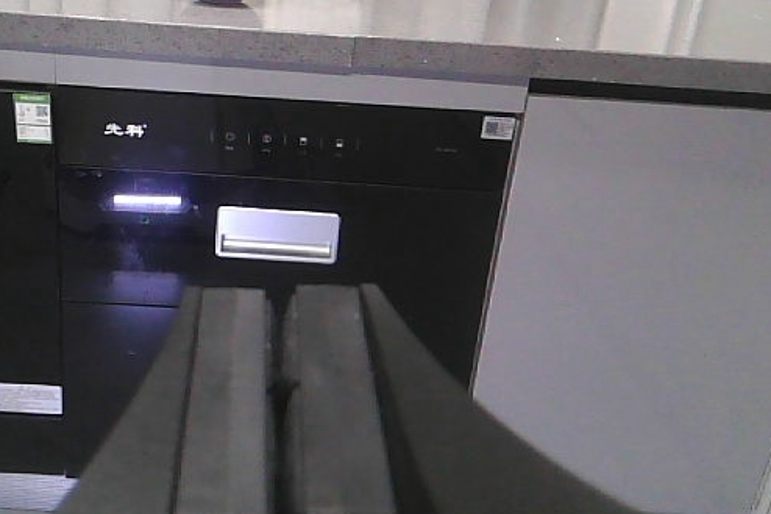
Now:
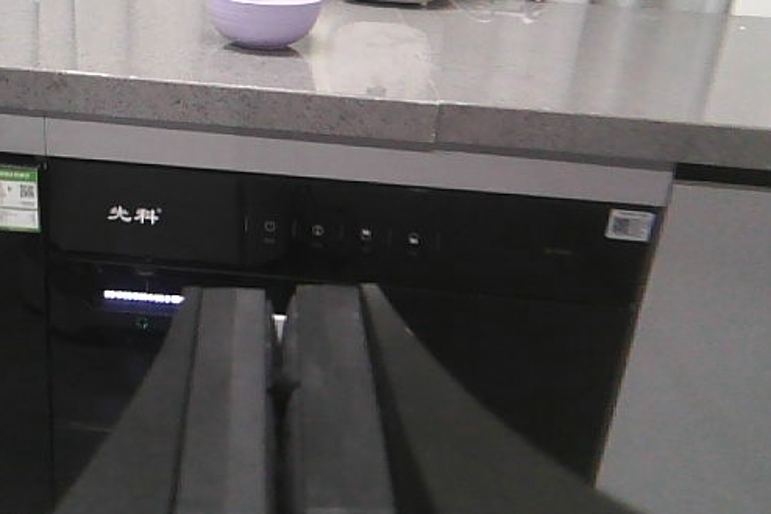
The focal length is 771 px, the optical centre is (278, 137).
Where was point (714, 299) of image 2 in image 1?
[564, 185]
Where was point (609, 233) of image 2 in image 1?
[483, 134]
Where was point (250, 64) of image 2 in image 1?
[212, 13]
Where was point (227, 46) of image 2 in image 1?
[194, 2]
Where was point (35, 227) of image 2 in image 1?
[48, 139]
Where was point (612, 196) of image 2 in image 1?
[484, 106]
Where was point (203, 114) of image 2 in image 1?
[177, 48]
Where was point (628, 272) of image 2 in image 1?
[498, 164]
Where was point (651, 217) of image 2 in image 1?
[514, 121]
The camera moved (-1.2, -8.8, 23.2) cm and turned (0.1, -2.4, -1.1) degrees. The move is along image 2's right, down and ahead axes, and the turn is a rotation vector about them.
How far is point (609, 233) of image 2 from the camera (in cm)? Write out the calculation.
Same point in image 1: (483, 134)
Lens distortion: small
Without the rotation = (483, 134) rotated by (-0.1, 2.4, 1.1) degrees = (518, 140)
Shift in y = 140 - 233 = -93 px
Pixels from centre = 140 - 137 = 3 px
Depth = (focal length * move down - pixels from centre * move ahead) / shift = (771 * (-8.8) - 3 * 23.2) / (-93) = (-6784.8 - 69.6) / (-93) = -6854.4 / (-93) = 73.7 cm
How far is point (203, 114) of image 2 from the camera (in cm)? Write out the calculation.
Same point in image 1: (177, 48)
Lens distortion: small
Without the rotation = (177, 48) rotated by (-0.1, 2.4, 1.1) degrees = (211, 48)
Shift in y = 48 - 114 = -66 px
Pixels from centre = 48 - 137 = -89 px
Depth = (focal length * move down - pixels from centre * move ahead) / shift = (771 * (-8.8) - (-89) * 23.2) / (-66) = (-6784.8 - (-2064.8)) / (-66) = -4720 / (-66) = 71.5 cm
